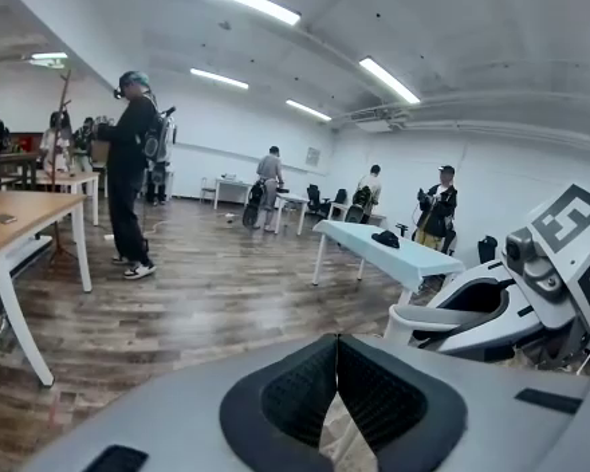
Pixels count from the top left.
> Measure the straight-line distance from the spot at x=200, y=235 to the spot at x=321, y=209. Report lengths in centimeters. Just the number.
384.9
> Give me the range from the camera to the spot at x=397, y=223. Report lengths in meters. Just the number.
4.134
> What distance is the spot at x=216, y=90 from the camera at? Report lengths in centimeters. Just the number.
477.7
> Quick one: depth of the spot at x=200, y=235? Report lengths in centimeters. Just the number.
313.4
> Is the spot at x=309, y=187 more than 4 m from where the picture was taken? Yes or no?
Yes
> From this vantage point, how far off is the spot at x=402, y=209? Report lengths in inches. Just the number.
158.6
